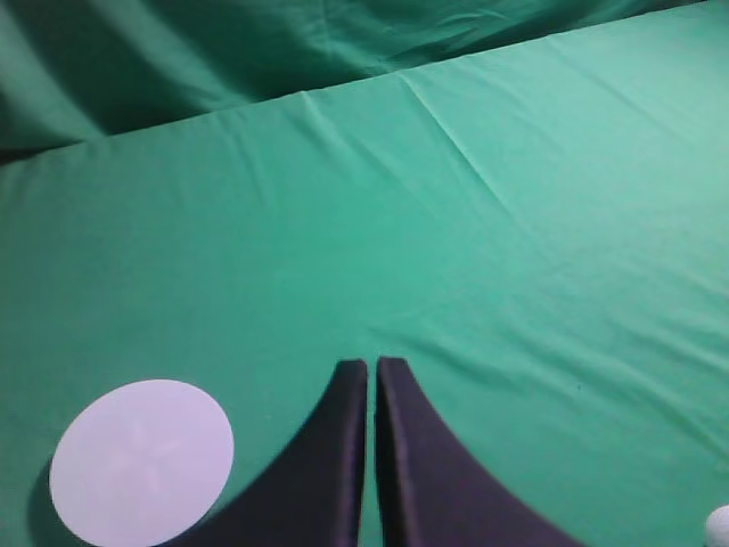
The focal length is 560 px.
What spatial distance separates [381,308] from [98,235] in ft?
0.96

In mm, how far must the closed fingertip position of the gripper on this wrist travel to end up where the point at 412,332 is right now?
345

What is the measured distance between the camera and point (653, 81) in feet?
2.30

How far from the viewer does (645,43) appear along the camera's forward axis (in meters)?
0.76

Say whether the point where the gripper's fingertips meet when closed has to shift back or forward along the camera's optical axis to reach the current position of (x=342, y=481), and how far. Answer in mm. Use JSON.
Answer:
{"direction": "back", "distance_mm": 47}

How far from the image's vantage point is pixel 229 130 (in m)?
0.67

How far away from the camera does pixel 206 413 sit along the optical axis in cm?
41.4

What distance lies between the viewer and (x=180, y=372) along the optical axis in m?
0.45

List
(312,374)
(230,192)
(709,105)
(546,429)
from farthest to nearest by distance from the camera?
(709,105)
(230,192)
(312,374)
(546,429)

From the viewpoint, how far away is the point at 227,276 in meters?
0.51

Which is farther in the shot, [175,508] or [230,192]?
[230,192]

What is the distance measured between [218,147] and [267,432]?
1.172 feet

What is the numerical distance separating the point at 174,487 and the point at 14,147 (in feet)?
1.51

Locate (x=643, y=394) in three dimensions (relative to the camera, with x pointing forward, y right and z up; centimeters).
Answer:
(41.7, 20.5, -10.3)

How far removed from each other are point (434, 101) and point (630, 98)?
23.3 centimetres

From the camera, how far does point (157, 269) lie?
52.0cm

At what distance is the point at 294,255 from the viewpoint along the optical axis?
52.6 centimetres

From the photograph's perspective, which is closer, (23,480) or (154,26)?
(23,480)

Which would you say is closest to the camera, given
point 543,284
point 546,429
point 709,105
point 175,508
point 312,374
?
point 175,508

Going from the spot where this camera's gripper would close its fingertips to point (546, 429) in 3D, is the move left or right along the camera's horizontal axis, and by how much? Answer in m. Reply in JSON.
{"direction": "right", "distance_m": 0.127}

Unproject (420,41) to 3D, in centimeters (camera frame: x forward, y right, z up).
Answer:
(76.8, 7.7, 29.1)

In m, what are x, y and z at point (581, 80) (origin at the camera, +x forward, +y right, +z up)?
(0.709, 0.272, 0.219)

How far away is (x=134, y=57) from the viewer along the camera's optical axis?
2.105ft

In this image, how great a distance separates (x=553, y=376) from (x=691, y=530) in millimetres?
126

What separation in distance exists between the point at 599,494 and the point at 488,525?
36.0 cm

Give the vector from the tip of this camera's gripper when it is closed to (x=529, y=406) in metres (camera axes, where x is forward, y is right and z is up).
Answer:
(0.293, 0.118, -0.080)

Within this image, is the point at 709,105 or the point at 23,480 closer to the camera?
the point at 23,480
